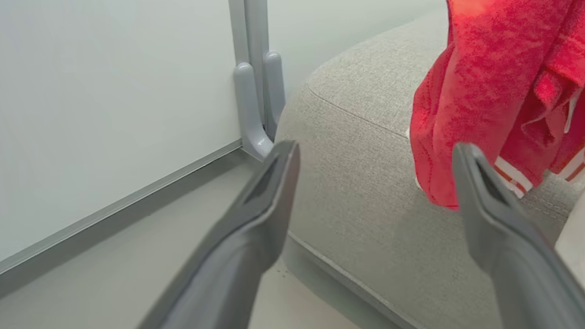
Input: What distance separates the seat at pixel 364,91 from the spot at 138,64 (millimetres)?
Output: Roughly 376 millimetres.
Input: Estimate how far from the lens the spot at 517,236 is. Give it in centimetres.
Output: It's about 7.3 centimetres away.
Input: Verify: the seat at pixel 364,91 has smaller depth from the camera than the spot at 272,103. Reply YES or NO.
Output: YES
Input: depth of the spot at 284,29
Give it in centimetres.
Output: It's 78.5 centimetres away.
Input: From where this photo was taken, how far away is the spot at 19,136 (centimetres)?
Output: 56.9 centimetres or so.
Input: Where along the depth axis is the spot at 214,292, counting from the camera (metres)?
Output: Somewhere near 0.072 metres.
